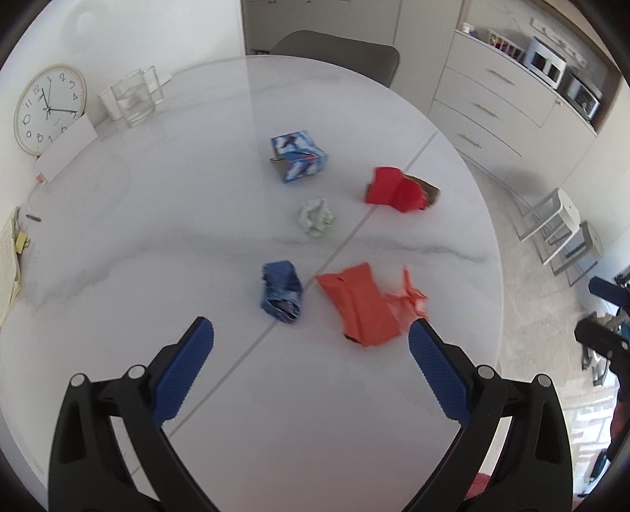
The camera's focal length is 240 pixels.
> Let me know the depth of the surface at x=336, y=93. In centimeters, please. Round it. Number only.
43
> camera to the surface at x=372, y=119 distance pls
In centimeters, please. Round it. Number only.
38
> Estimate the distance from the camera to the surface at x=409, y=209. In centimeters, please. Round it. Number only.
27
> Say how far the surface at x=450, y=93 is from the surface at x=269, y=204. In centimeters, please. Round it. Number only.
176
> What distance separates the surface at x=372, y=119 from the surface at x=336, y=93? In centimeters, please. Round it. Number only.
12
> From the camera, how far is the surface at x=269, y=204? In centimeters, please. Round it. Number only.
28
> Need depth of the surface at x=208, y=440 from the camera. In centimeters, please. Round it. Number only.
16
